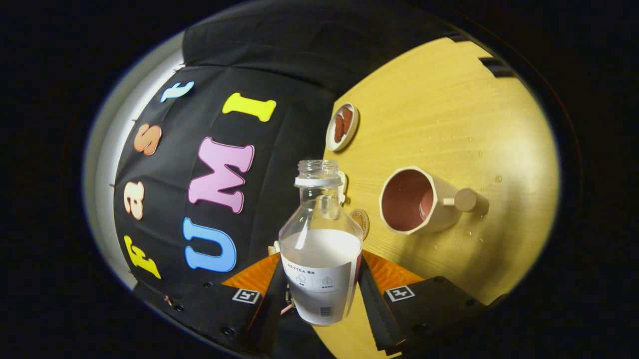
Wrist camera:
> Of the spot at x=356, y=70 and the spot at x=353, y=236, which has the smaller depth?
The spot at x=353, y=236 is nearer the lens.
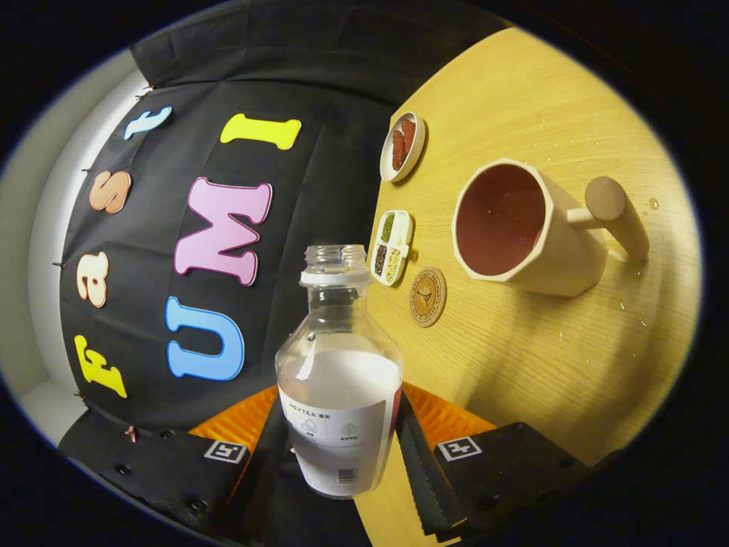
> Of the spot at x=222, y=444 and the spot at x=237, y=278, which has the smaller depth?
The spot at x=222, y=444 is nearer the lens.
